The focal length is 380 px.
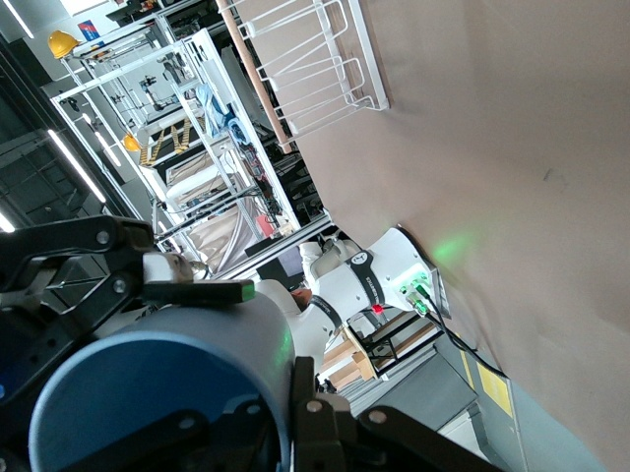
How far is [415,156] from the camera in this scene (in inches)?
25.45

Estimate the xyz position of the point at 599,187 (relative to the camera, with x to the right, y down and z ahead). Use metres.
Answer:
(0.263, -0.047, 0.352)

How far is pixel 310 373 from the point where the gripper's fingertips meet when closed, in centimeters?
2.4

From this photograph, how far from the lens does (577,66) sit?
1.027 ft

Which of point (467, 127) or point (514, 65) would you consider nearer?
point (514, 65)

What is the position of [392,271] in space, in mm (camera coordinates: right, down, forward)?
(164, 75, 835)

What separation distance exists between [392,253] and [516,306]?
301 mm

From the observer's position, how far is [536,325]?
0.573 meters

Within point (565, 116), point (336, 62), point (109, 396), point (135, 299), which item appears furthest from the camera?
point (336, 62)

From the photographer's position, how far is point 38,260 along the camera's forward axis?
18.5cm

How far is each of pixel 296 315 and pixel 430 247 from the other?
0.315 metres

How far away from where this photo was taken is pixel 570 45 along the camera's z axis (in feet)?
1.015

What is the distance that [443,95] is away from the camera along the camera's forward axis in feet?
1.621

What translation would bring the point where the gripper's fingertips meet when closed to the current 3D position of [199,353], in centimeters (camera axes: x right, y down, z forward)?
(-4.6, -0.4, 1.7)

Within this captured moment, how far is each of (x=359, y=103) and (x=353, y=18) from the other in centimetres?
16.4

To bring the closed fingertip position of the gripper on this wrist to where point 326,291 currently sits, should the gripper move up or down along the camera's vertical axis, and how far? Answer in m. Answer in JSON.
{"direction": "down", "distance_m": 0.058}

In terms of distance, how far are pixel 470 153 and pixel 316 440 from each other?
0.488 meters

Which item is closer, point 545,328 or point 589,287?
point 589,287

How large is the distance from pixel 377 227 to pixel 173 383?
3.046 feet

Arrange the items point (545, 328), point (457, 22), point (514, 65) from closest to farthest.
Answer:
1. point (514, 65)
2. point (457, 22)
3. point (545, 328)

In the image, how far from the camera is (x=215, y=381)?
0.180m

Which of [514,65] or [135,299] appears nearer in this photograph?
[135,299]

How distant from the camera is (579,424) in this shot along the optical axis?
1.996 feet

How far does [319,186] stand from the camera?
1.487 metres

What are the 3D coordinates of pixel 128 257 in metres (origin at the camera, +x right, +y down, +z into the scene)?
(-0.091, 0.009, 0.182)

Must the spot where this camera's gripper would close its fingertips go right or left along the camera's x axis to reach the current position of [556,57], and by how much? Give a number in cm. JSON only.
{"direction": "right", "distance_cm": 21.7}

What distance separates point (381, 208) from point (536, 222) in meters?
0.516
